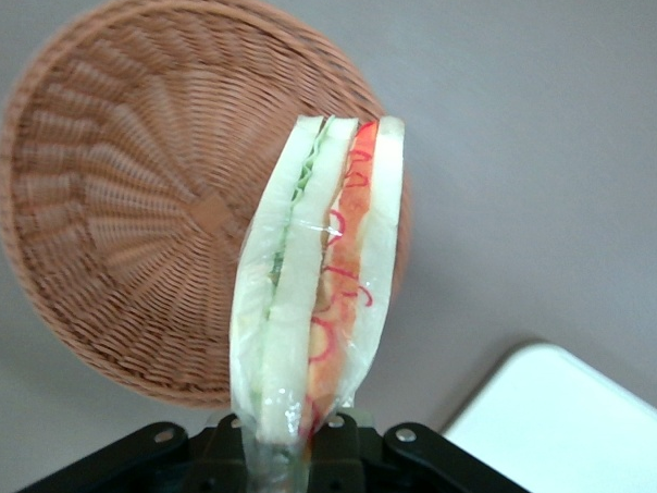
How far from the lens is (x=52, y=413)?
0.395 meters

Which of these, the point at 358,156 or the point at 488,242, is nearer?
the point at 358,156

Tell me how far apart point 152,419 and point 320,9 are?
0.378 meters

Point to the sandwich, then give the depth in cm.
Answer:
(313, 282), 13.3 cm

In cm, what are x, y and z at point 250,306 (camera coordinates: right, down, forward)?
(-2.4, 1.8, 13.0)

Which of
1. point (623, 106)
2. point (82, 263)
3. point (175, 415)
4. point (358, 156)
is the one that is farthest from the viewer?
point (175, 415)

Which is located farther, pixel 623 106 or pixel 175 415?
pixel 175 415

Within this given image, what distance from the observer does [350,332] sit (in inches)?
5.05

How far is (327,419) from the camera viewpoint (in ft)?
0.381

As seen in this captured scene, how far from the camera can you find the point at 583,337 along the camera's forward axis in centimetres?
34.9

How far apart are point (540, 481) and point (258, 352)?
1.266 ft

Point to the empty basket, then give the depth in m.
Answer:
(121, 216), 0.341 m

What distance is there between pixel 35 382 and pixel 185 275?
0.624 feet

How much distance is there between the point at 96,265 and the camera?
348 millimetres

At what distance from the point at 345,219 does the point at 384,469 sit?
0.080 meters

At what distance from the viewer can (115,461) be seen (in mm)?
98

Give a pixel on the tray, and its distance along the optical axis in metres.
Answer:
(569,433), 0.369 metres

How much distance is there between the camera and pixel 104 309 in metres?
0.342

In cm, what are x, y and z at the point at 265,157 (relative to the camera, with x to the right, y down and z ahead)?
(-4.7, -6.7, 32.0)

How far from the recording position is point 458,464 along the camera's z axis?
0.315 ft
